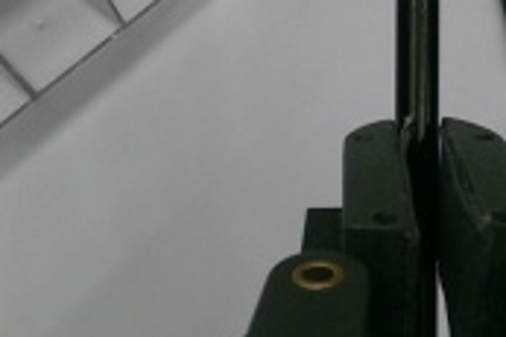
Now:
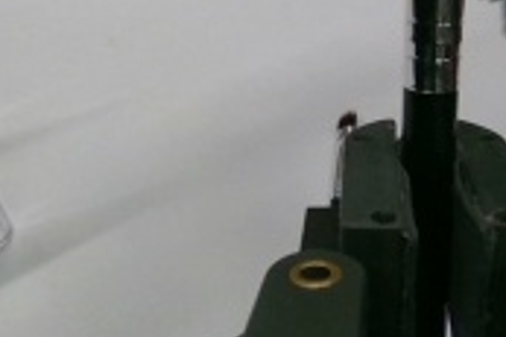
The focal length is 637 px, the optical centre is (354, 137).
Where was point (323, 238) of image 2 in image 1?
on the gripper
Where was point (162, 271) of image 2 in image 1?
out of view
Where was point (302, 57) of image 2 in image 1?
out of view
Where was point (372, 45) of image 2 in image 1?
out of view
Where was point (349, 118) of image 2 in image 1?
out of view
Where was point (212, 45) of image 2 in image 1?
out of view
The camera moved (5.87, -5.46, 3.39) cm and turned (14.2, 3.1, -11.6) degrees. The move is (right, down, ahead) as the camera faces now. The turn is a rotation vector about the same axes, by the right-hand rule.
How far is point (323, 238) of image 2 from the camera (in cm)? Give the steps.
In image 1: it moves with the camera, so can't triangulate
Estimated depth ≈ 8.9 cm
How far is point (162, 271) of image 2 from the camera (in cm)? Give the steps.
In image 1: out of view, so can't triangulate
Estimated depth ≈ 23.0 cm
